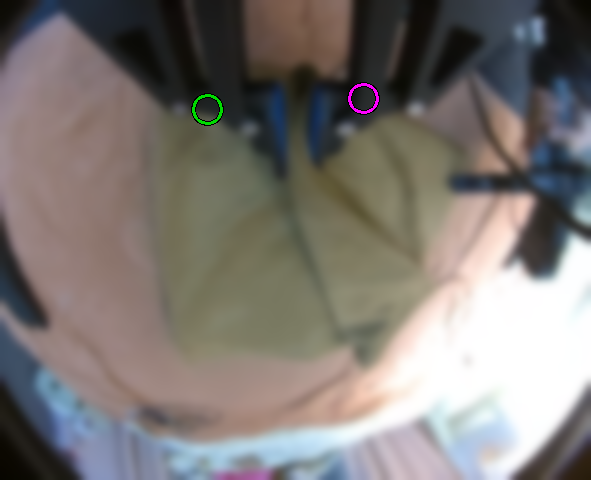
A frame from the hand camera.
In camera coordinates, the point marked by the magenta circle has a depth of 6.2 centimetres.
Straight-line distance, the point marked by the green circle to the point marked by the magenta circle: 5.3 centimetres.
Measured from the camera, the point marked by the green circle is 7.1 centimetres away.
